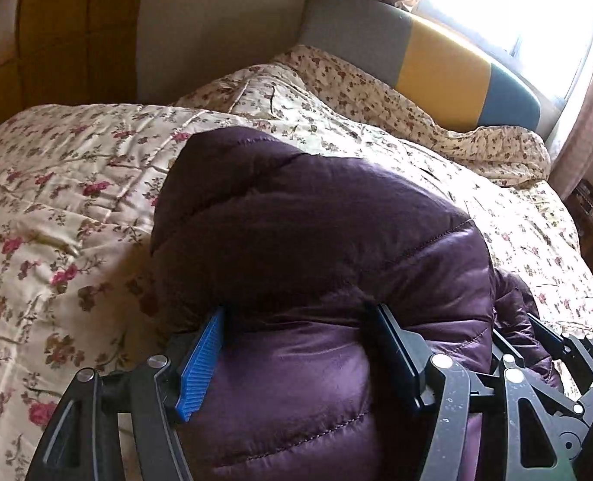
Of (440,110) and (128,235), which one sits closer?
(128,235)

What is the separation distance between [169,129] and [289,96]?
0.340 meters

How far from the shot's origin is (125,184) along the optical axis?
0.219 meters

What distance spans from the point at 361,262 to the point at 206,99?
2.111ft

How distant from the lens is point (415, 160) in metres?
0.529

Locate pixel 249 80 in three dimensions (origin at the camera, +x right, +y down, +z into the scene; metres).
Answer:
(-0.114, -0.386, 0.552)

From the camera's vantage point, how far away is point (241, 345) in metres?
0.102

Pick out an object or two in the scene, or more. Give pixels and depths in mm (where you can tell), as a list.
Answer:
- bed [41, 197]
- wooden wardrobe [41, 41]
- purple quilted puffer jacket [322, 231]: 112 mm

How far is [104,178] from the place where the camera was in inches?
8.72

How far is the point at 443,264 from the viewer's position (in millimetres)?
116

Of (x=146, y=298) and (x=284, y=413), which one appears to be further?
(x=146, y=298)

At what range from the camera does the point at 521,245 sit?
0.334 meters

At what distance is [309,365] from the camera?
92 mm

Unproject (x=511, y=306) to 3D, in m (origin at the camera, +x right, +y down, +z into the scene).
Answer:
(0.163, 0.050, 0.149)

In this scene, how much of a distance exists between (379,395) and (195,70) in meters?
1.530

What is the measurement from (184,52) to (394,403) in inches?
61.83

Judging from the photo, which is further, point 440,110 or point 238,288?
point 440,110

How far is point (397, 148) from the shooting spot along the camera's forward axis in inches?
21.67
